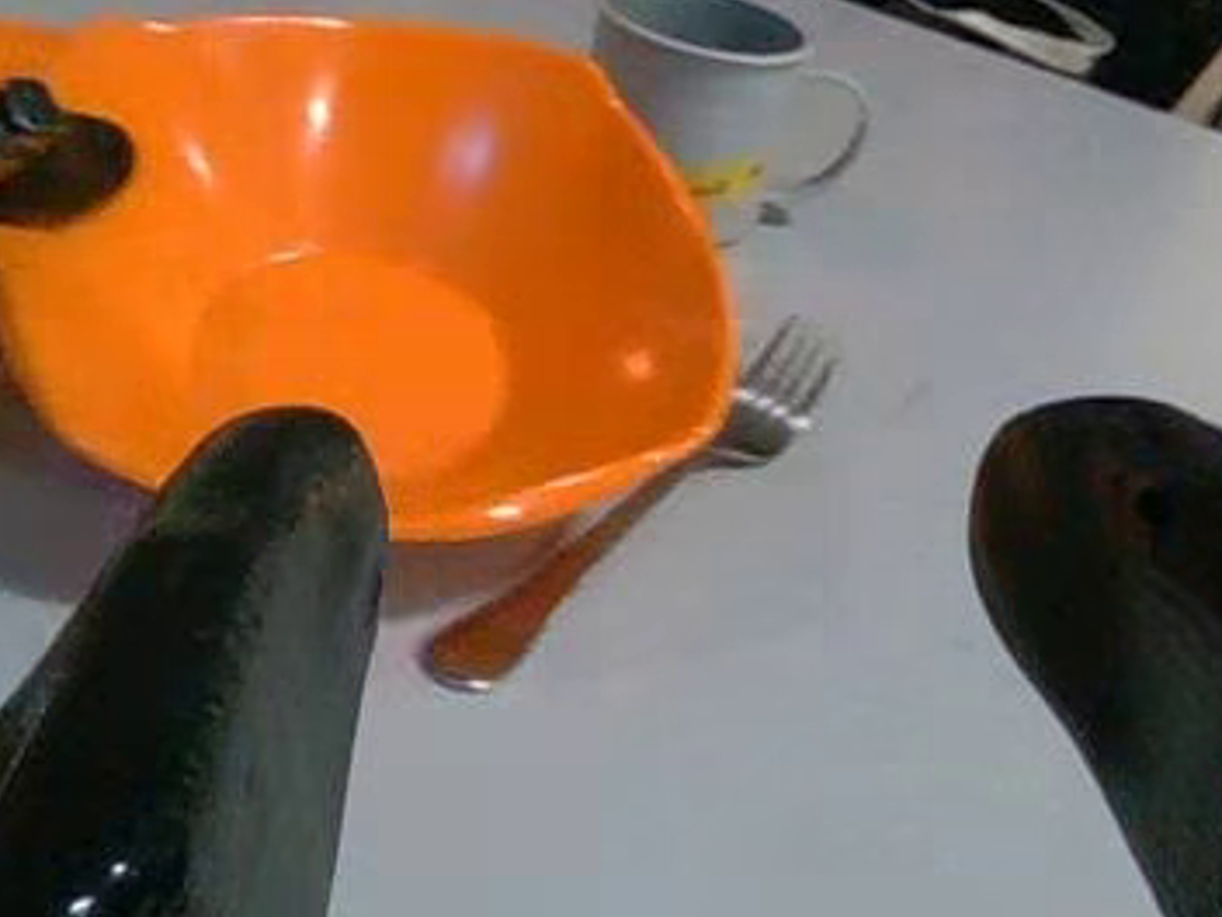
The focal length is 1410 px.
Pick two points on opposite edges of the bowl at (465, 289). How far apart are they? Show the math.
True size ≈ 17.1 cm
Opposite edges: (75, 224), (729, 333)
Apparent size = √((729 − 75)² + (333 − 224)²) = 663 px
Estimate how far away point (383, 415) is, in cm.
38.1
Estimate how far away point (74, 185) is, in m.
0.329
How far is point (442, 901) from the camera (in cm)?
26.2
